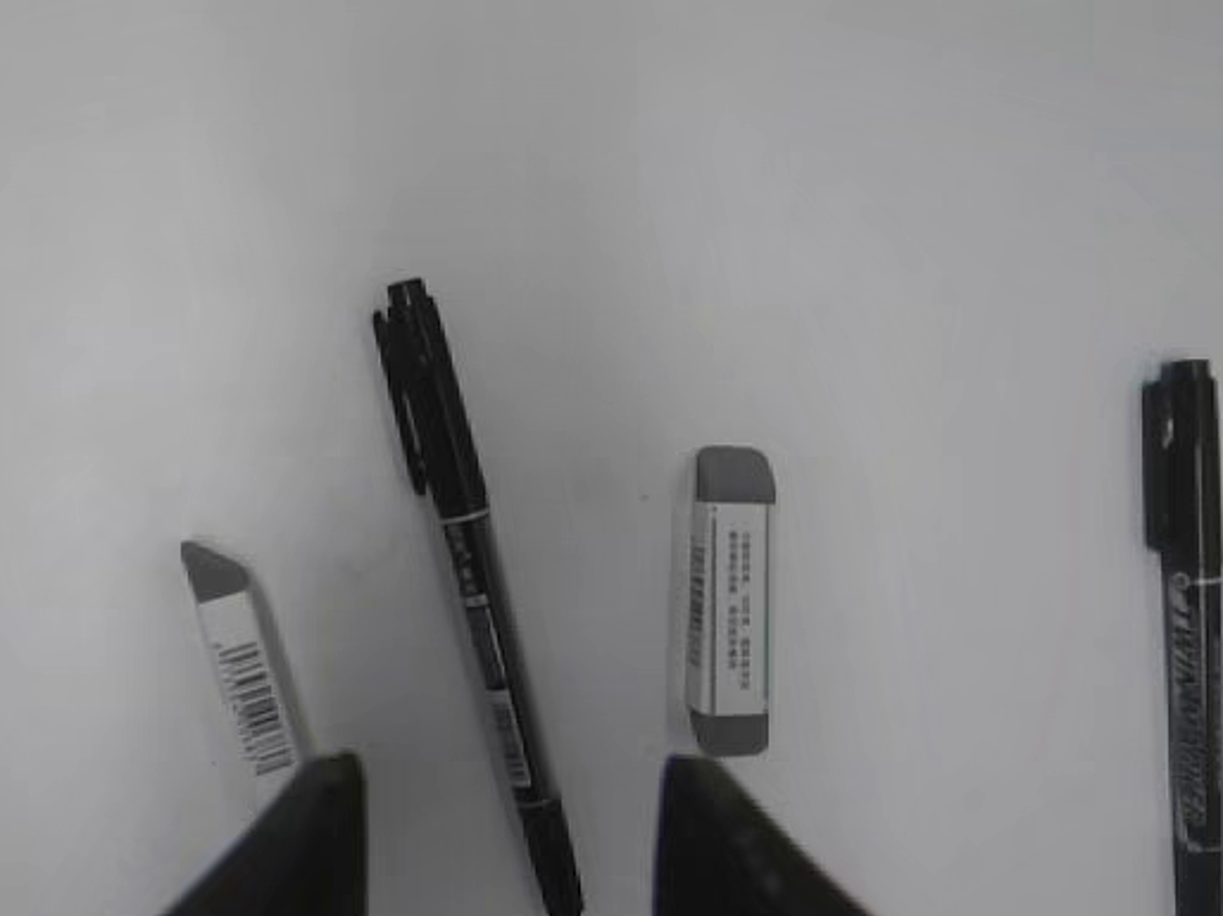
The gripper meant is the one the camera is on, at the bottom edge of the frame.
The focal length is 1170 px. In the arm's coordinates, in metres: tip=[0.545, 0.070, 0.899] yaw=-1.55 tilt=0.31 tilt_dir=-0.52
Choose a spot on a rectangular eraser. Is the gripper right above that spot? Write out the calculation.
Rectangular eraser: at (729, 603)
Spot straight below the gripper: (402, 633)
Offset right in the image ~ 0.069 m
Offset up in the image ~ 0.007 m
Image right, in the arm's axes = (cos(yaw), sin(yaw)) = (cos(-1.55), sin(-1.55)) = (0.021, -1.000)
Image up, in the arm's axes = (-sin(yaw), cos(yaw)) = (1.000, 0.021)
Move = offset right * image right + offset up * image up = 0.069 * (0.021, -1.000) + 0.007 * (1.000, 0.021) = (0.008, -0.069) m
Target = tip + move = (0.545, 0.070) + (0.008, -0.069) = (0.553, 0.001) m
Length of the move = sqrt(0.008**2 + (-0.069)**2) = 0.069 m
Lined up (within 0.02 m)? 0.069 >= 0.02, so no
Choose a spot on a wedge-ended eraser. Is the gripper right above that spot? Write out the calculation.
Wedge-ended eraser: at (243, 686)
Spot straight below the gripper: (402, 633)
Offset right in the image ~ -0.032 m
Offset up in the image ~ -0.006 m
Image right, in the arm's axes = (cos(yaw), sin(yaw)) = (cos(-1.55), sin(-1.55)) = (0.021, -1.000)
Image up, in the arm's axes = (-sin(yaw), cos(yaw)) = (1.000, 0.021)
Move = offset right * image right + offset up * image up = -0.032 * (0.021, -1.000) + (-0.006) * (1.000, 0.021) = (-0.007, 0.032) m
Target = tip + move = (0.545, 0.070) + (-0.007, 0.032) = (0.538, 0.102) m
Length of the move = sqrt((-0.007)**2 + 0.032**2) = 0.033 m
Lined up (within 0.02 m)? 0.033 >= 0.02, so no
